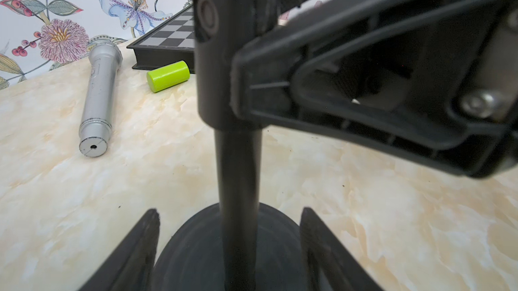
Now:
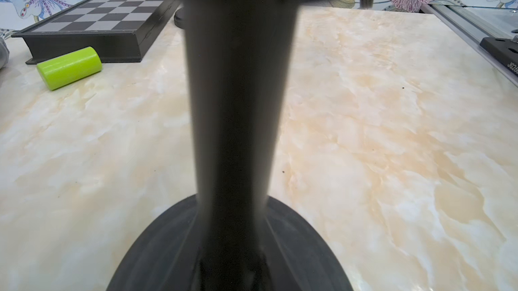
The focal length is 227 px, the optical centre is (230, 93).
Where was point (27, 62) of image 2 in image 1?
[132, 67]
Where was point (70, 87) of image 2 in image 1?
[167, 91]
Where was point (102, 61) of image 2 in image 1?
[190, 72]
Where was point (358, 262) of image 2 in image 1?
[406, 267]
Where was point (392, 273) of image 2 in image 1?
[436, 282]
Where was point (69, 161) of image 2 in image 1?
[175, 149]
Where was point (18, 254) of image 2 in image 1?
[154, 207]
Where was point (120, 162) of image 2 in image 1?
[212, 156]
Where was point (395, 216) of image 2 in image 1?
[444, 240]
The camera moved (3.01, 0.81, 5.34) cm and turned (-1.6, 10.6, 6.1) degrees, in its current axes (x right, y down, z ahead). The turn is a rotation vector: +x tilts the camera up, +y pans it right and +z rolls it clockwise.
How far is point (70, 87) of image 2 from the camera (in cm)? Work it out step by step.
Same point in image 1: (167, 91)
Lens distortion: small
With the camera's turn undone = (167, 91) rotated by (1.6, -10.6, -6.1) degrees = (119, 94)
Shift in x = 119 - 70 = 49 px
Pixels from centre = 119 - 230 = -111 px
Depth = (focal length * move right - pixels from centre * move ahead) / shift = (227 * 3.01 - (-111) * 5.34) / 49 = (683.27 - (-592.74)) / 49 = 1276.01 / 49 = 26.0 cm
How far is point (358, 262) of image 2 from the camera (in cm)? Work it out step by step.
Same point in image 1: (406, 267)
Lens distortion: small, but non-square pixels can throw off triangulation
Estimated depth ≈ 12.0 cm
